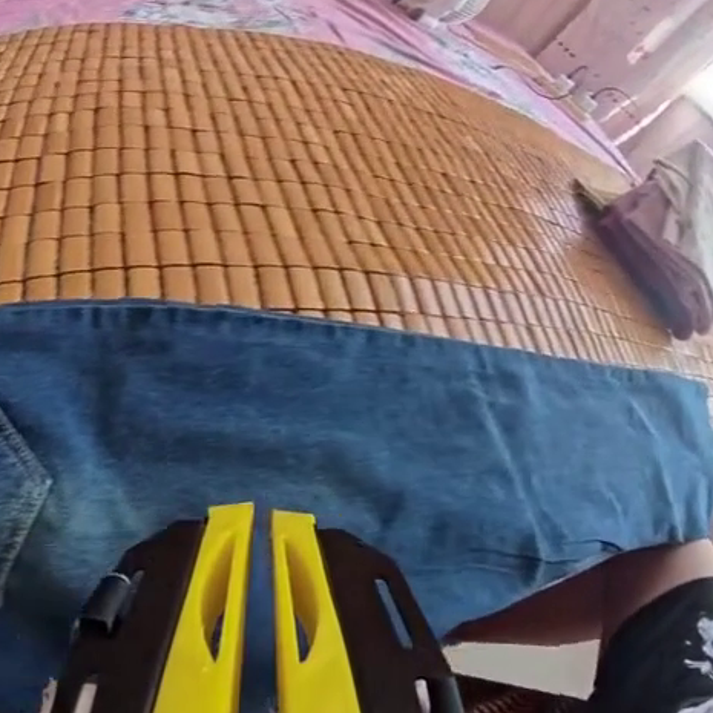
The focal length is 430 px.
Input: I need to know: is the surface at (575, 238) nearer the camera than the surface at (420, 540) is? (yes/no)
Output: no
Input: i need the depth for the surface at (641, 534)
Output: 40.8 cm
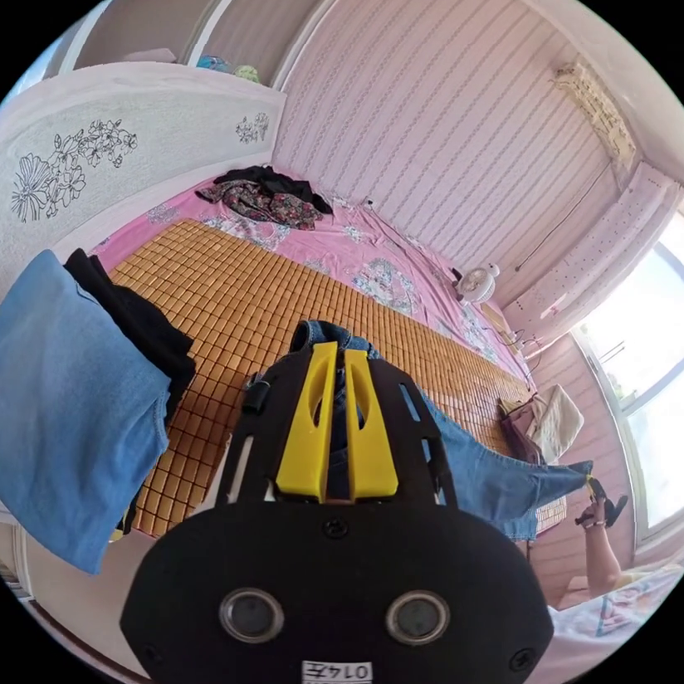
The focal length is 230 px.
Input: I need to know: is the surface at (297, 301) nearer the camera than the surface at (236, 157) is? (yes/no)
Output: yes
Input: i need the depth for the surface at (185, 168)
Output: 65.6 cm
